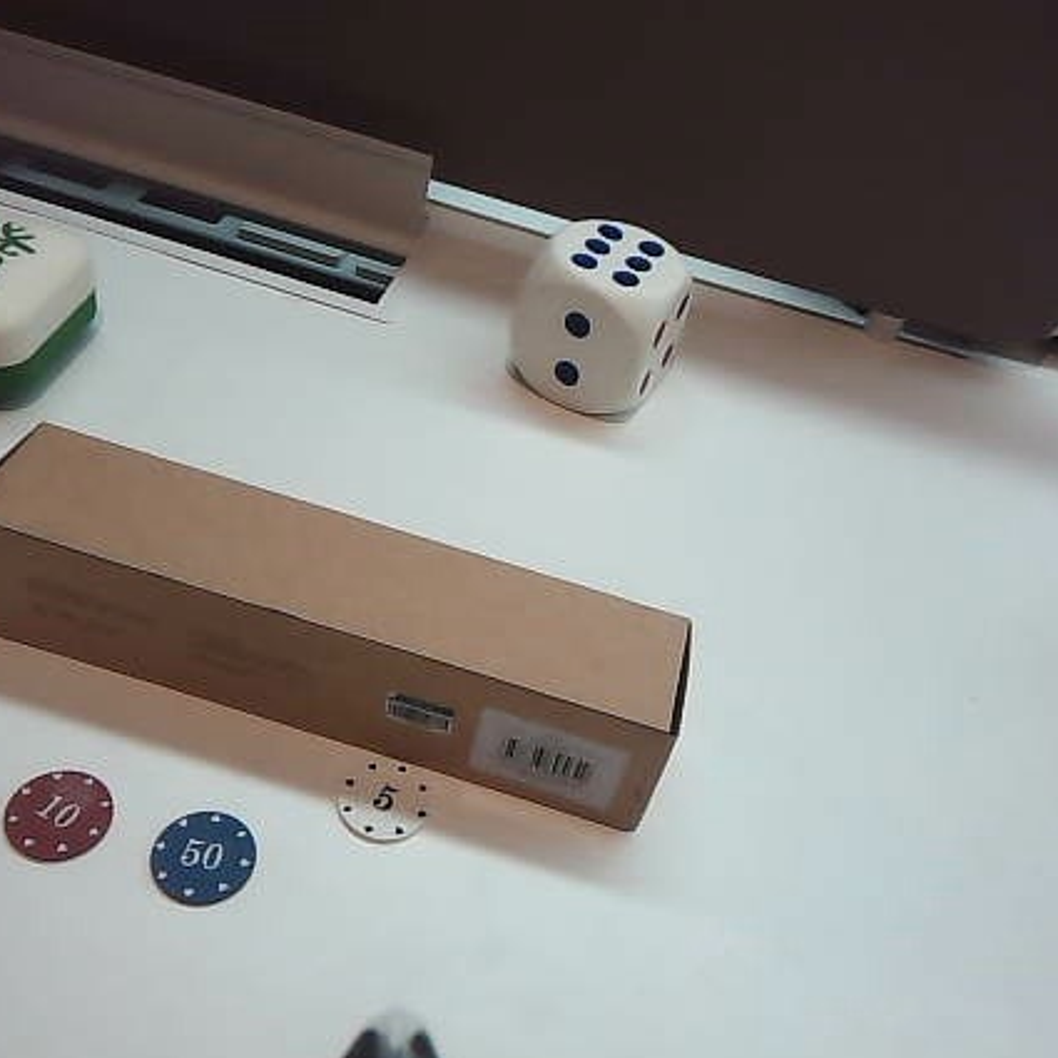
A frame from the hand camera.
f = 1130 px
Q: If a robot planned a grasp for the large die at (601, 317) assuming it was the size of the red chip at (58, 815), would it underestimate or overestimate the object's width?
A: underestimate
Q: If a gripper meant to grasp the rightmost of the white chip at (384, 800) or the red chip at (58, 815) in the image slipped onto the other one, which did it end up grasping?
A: the red chip
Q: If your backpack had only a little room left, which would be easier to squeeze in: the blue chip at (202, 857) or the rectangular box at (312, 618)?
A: the blue chip
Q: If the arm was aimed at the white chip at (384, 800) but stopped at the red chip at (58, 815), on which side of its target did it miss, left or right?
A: left
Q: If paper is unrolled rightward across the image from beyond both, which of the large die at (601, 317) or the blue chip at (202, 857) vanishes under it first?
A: the blue chip
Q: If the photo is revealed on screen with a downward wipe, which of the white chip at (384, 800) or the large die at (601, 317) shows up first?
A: the large die
